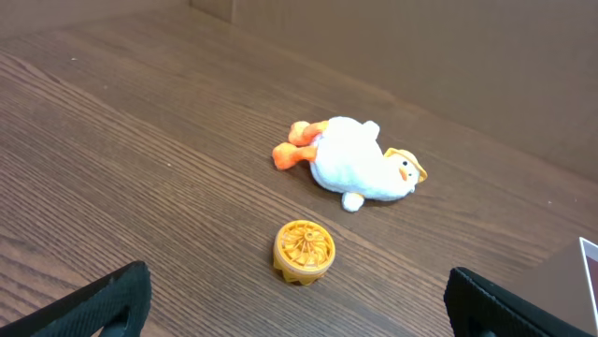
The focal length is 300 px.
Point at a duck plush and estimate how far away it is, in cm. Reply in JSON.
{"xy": [358, 172], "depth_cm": 30.9}
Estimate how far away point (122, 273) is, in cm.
8.2
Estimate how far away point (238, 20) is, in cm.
63.6
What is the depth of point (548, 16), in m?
0.439
